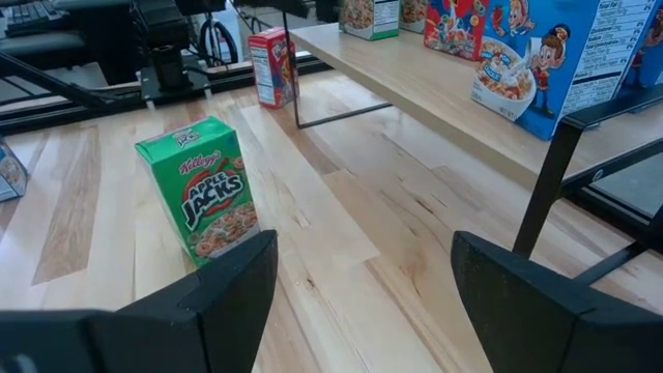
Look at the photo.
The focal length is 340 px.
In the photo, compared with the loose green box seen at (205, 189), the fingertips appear lower.
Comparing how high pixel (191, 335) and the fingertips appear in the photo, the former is lower.
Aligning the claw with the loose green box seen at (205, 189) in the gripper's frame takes 12 centimeters to the left and 4 centimeters down.
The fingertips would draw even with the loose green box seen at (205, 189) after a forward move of 17 centimeters.
